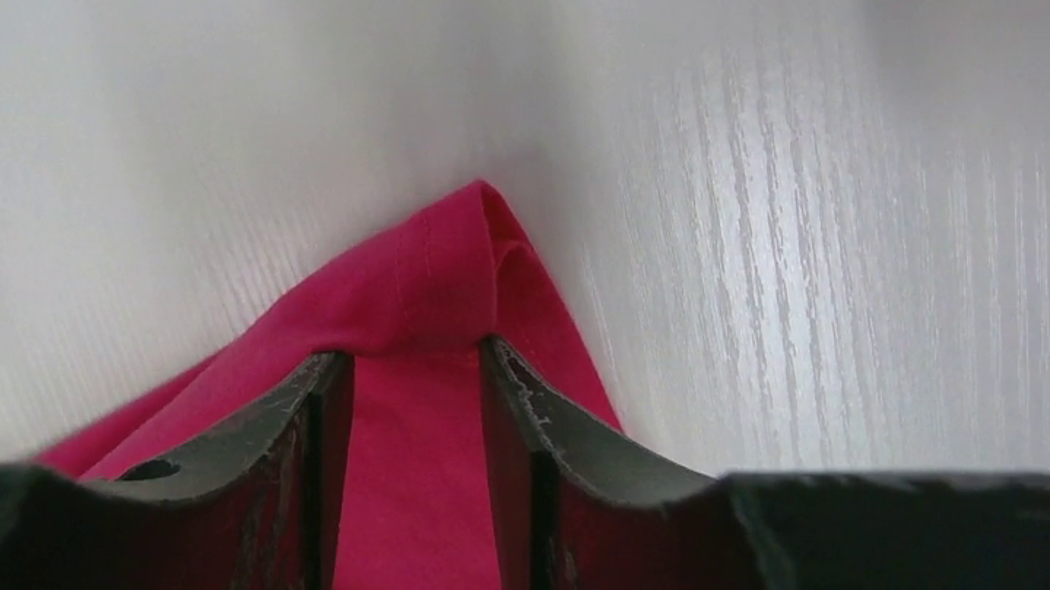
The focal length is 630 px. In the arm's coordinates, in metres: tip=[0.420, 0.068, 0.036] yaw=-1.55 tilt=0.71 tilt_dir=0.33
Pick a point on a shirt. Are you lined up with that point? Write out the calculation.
Shirt: pixel (441, 269)
Spot straight below the gripper: (419, 341)
Error right in the image ≈ 0.006 m
Error up in the image ≈ 0.018 m
Image right, in the arm's axes = (cos(yaw), sin(yaw)) = (cos(-1.55), sin(-1.55)) = (0.021, -1.000)
Image up, in the arm's axes = (-sin(yaw), cos(yaw)) = (1.000, 0.021)
Move = error right × image right + error up × image up = 0.006 × (0.021, -1.000) + 0.018 × (1.000, 0.021) = (0.018, -0.006) m
Goal = tip + move = (0.420, 0.068) + (0.018, -0.006) = (0.438, 0.062) m
Length of the move = √(0.018² + (-0.006)²) = 0.019 m
Lined up (within 0.02 m)? 0.019 < 0.02, so yes
